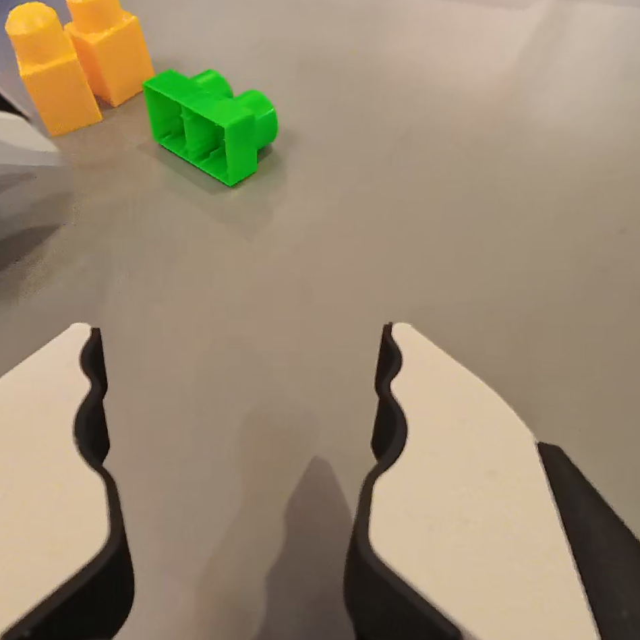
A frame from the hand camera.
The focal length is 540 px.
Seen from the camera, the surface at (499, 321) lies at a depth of 21.9 centimeters.
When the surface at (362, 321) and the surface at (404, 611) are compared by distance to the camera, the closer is the surface at (404, 611).
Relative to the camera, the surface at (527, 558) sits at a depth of 7.2 centimeters.
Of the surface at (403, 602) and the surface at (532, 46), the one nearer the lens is the surface at (403, 602).
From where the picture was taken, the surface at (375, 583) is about 6.9 centimeters away.
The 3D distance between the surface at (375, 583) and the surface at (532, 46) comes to 32.9 centimeters.
